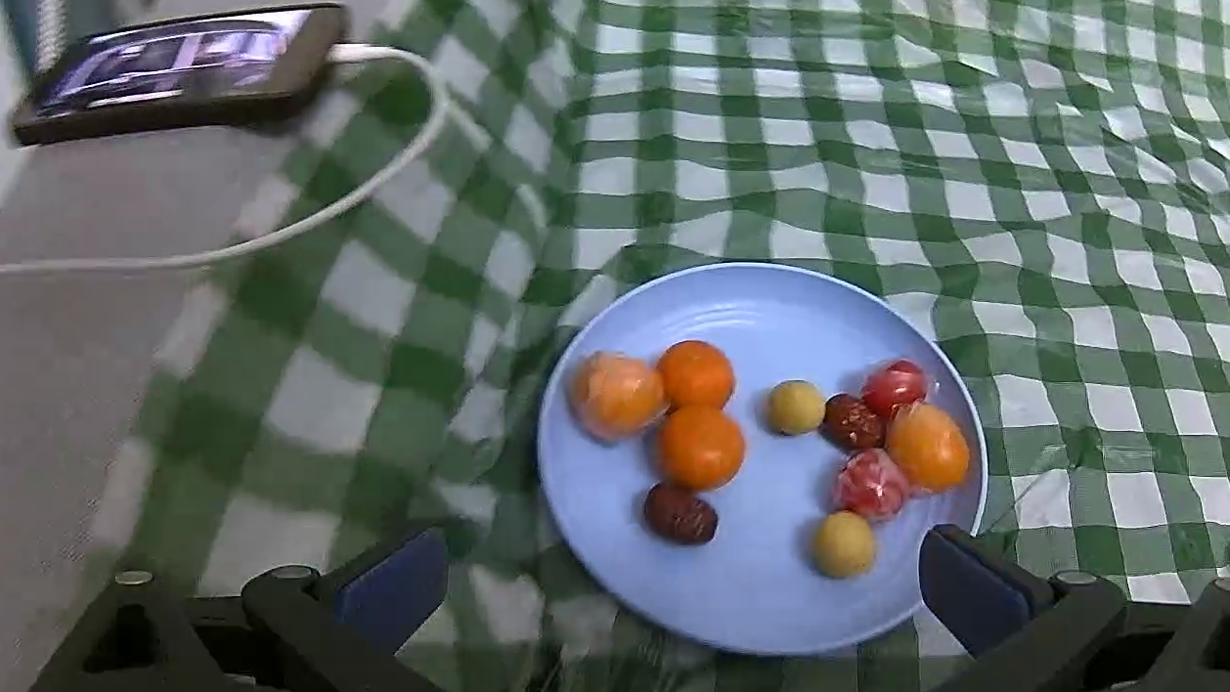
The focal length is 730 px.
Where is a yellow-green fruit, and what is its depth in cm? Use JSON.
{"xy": [843, 545], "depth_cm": 29.0}
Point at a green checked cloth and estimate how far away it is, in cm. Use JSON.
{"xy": [1087, 33], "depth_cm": 55.2}
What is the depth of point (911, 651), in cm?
27.9
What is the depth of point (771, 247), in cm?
41.6
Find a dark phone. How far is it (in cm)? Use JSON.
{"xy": [250, 64], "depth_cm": 23.7}
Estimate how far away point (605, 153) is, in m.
0.457
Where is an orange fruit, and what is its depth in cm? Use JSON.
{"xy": [701, 449], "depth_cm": 30.5}
